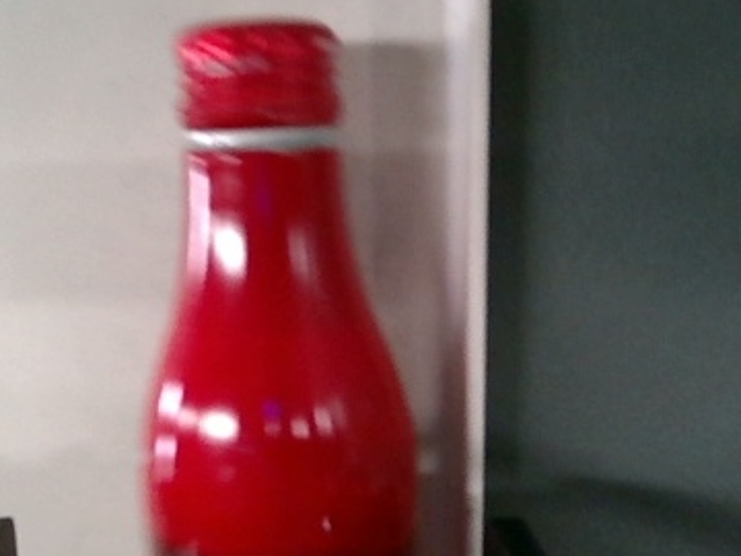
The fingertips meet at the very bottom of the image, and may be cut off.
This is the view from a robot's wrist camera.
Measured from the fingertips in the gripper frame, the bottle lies 8 mm right, 22 mm up and 12 mm back.
